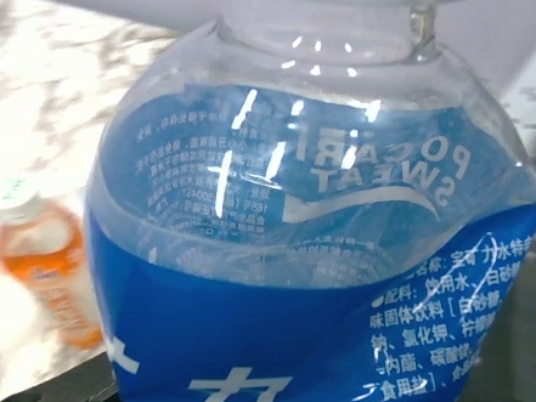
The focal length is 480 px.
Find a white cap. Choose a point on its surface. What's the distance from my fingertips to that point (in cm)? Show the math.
Where the fingertips would meet: at (276, 311), depth ≈ 14.9 cm
White cap: at (17, 203), depth ≈ 30.6 cm
Forward = object depth - fingertip depth = 30.6 - 14.9 = 15.7 cm
Right of the fingertips ≈ -17.5 cm
Down from the fingertips ≈ -5.0 cm
Total distance = √(forward² + right² + down²) = √(15.7² + (-17.5)² + (-5.0)²) = 24.0 cm
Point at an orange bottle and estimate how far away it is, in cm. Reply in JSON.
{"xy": [39, 239], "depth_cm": 33.6}
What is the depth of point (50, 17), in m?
0.749
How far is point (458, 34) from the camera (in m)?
0.725
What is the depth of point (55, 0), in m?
0.813
